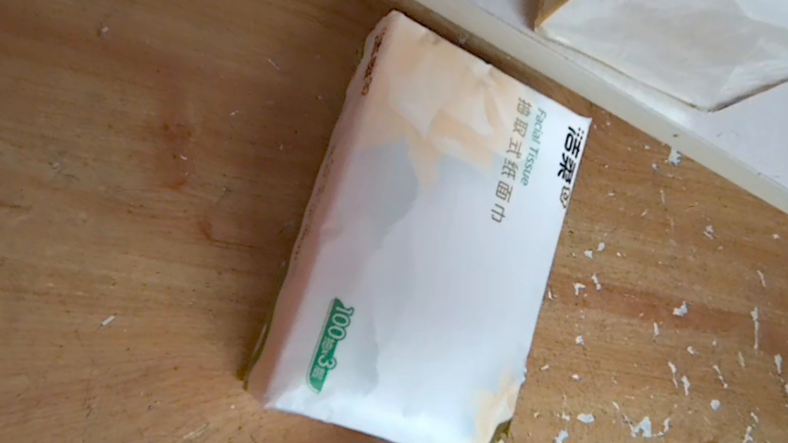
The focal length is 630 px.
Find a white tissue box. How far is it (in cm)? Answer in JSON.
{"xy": [401, 328], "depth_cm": 20.7}
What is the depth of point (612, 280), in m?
0.31
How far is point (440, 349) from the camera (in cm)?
21.1
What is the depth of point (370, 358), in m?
0.20
